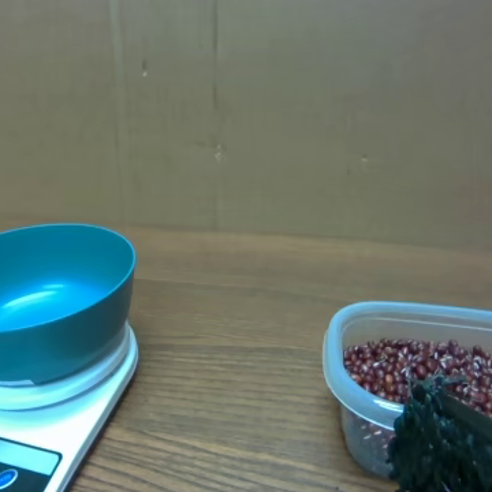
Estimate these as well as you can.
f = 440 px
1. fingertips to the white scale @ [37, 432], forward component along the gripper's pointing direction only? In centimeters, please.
It's 14.6 cm.
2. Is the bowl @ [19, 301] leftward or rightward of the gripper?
Left, I think.
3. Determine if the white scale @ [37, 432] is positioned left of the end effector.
yes
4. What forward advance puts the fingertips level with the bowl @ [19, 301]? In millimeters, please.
It's 275 mm.
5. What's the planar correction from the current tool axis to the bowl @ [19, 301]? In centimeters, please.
Shift 15.8 cm to the left and 14.5 cm down.
